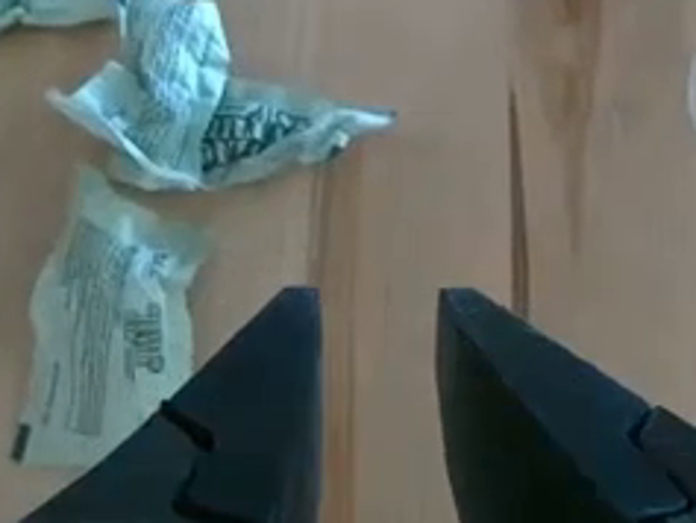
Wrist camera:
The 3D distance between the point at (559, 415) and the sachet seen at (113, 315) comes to 120 mm.
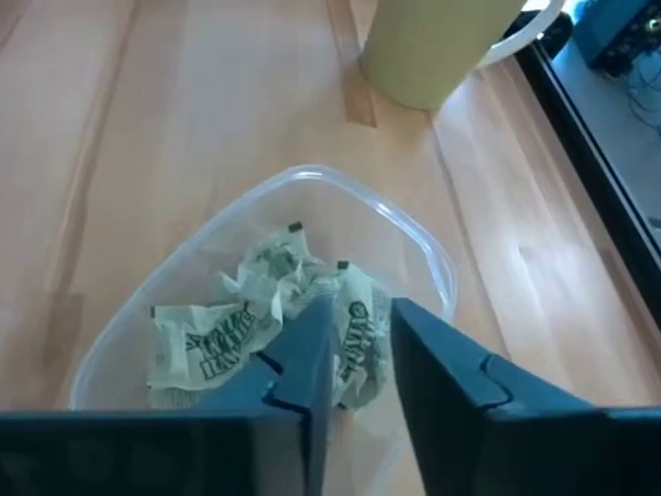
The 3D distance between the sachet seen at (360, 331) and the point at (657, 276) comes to 248 mm.
